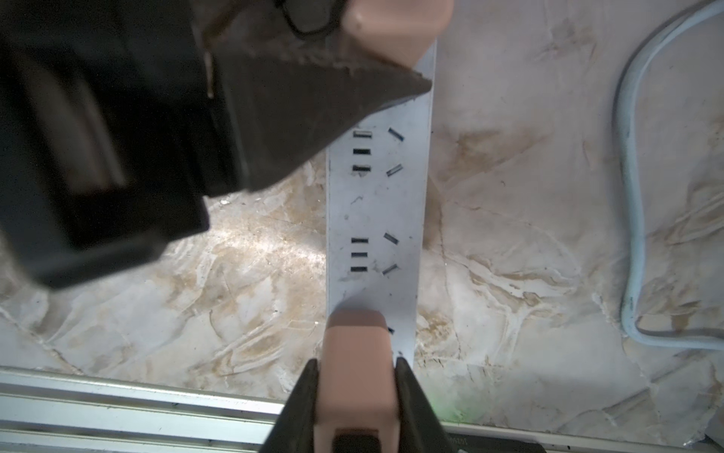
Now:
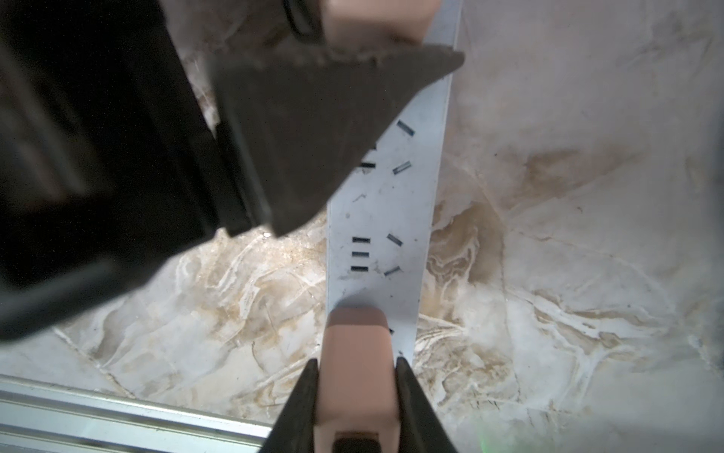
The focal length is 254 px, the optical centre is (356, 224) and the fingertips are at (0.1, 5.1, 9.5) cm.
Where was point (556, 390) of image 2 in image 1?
[490, 347]
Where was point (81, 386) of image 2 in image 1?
[20, 365]
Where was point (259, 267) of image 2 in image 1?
[217, 234]
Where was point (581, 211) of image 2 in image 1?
[504, 185]
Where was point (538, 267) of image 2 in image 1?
[471, 234]
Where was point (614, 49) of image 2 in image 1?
[524, 46]
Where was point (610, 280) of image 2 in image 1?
[530, 245]
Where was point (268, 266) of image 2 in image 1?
[225, 233]
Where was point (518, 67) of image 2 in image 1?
[449, 56]
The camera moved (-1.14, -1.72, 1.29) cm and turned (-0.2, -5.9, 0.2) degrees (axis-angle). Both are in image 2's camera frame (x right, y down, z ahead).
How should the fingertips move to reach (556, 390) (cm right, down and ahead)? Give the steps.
Match in image 1: (490, 347)
Lens distortion: small
Without the rotation = (490, 347) rotated by (0.2, 5.9, -0.2) degrees = (526, 353)
Disparity in y = 353 − 390 = -37 px
Pixels from centre = 353 − 224 = 129 px
Depth = (focal length × move down − pixels from centre × move ahead) / disparity = (254 × (-1.72) − 129 × 1.29) / (-37) = (-436.88 − 166.41) / (-37) = -603.29 / (-37) = 16.3 cm
Right of the camera ≈ 12.9 cm
Down from the camera ≈ 10.0 cm
Offset = (right, down, depth) − fingertips = (12.9, 10.0, 16.3) − (0.1, 5.1, 9.5) = (12.8, 4.9, 6.8) cm
Between the fingers? no
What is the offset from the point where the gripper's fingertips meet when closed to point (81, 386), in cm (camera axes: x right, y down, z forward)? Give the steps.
Match in image 1: (20, 365)
Lens distortion: small
Without the rotation = (20, 365) rotated by (0.2, 5.9, -0.2) degrees = (84, 349)
Disparity in y = 349 − 386 = -37 px
Pixels from centre = 349 − 224 = 125 px
Depth = (focal length × move down − pixels from centre × move ahead) / disparity = (254 × (-1.72) − 125 × 1.29) / (-37) = (-436.88 − 161.25) / (-37) = -598.13 / (-37) = 16.2 cm
Right of the camera ≈ -17.6 cm
Down from the camera ≈ 9.7 cm
Offset = (right, down, depth) − fingertips = (-17.6, 9.7, 16.2) − (0.1, 5.1, 9.5) = (-17.7, 4.6, 6.7) cm
Between the fingers? no
